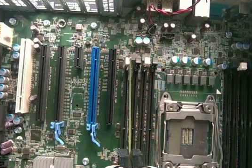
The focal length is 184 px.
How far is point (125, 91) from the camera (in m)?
0.226
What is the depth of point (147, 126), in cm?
22.3
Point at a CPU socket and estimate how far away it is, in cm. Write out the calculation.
Location: (188, 133)
Edge pixels: (156, 133), (219, 138)
Apparent span = √((219 - 156)² + (138 - 133)²) = 63 px
True span ≈ 7.8 cm
Depth = focal length × true span / apparent span = 184 × 7.8 / 63 = 22.8 cm
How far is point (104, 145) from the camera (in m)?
0.224
